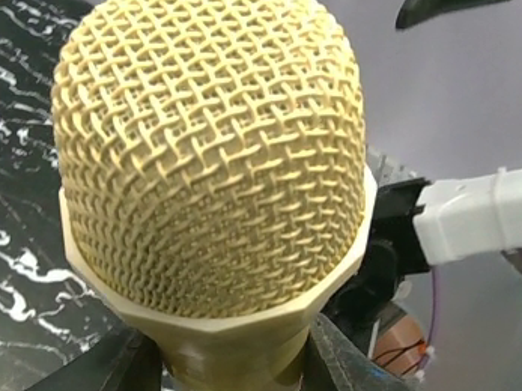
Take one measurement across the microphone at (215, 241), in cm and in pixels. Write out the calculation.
Real size ≈ 5.0 cm
Endpoints: (66, 254), (367, 228)
Size in the image = √((367 − 66)² + (254 − 228)²) = 302 px
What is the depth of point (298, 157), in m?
0.077
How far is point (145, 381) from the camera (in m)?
0.109
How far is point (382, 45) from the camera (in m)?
0.721
